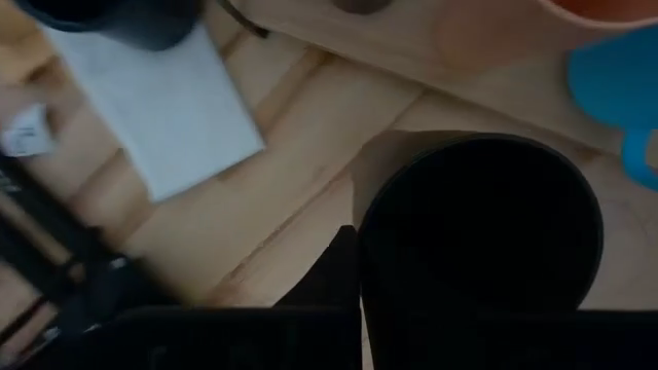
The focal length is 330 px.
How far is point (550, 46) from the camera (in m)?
0.139
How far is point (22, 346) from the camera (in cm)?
34.9
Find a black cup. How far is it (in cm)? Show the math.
Pixel: (147, 24)
Edge pixels: (45, 25), (193, 25)
Size in pixels = 193 − 45 = 148 px
Actual size ≈ 10.0 cm
Depth = focal length × actual size ÷ size in pixels = 330 × 10.0 ÷ 148 = 22.3 cm
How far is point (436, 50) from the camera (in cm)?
23.6
